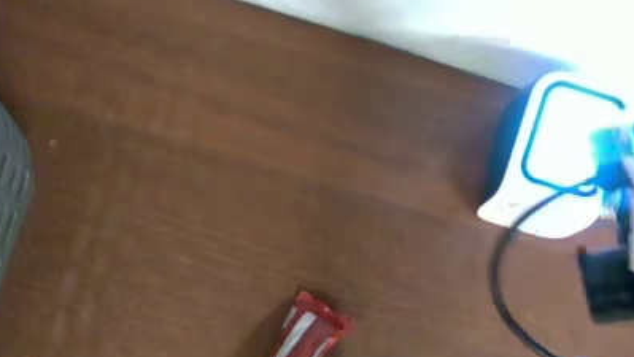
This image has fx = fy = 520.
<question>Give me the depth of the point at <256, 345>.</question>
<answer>about 42.4 cm</answer>
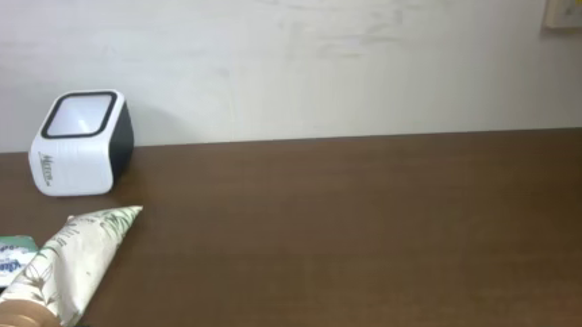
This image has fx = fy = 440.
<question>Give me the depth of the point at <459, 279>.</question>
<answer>about 35.4 cm</answer>
